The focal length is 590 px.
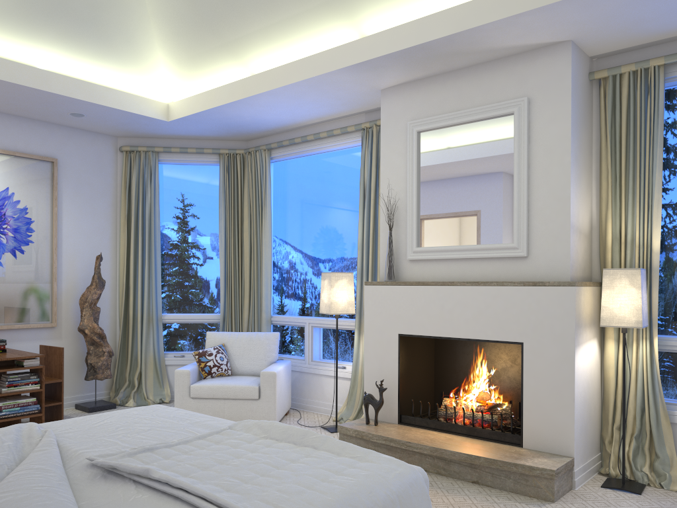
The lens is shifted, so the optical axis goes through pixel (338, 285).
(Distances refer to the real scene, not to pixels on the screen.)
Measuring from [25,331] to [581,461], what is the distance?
14.3 ft

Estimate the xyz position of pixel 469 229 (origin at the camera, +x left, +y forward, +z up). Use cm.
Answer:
(-83, 371, 36)

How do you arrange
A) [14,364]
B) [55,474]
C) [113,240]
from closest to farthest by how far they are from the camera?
[55,474]
[14,364]
[113,240]

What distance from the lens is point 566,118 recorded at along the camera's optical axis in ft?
10.9

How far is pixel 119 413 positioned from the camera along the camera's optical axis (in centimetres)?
270

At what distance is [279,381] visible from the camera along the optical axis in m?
4.55

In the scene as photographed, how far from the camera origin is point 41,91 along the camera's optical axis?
4.25 meters

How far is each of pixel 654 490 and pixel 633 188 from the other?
169 centimetres

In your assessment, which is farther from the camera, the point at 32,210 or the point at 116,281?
the point at 116,281

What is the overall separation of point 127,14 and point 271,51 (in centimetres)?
109

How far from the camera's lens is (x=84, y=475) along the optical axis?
1777 mm

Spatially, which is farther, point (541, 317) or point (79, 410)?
point (79, 410)

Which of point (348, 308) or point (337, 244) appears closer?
point (348, 308)

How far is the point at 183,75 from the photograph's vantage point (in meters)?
4.79

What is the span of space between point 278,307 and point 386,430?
81.8 inches

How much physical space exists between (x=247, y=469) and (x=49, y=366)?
3.53 m

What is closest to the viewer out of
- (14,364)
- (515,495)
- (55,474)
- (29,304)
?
(55,474)

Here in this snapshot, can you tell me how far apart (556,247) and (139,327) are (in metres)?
3.81

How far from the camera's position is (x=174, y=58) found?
15.3ft

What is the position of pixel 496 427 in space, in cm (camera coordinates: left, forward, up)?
(-98, 363, -88)

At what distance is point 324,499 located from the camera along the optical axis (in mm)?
1585

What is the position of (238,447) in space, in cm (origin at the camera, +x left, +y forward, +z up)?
(34, 202, -56)

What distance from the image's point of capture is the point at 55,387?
4608 millimetres
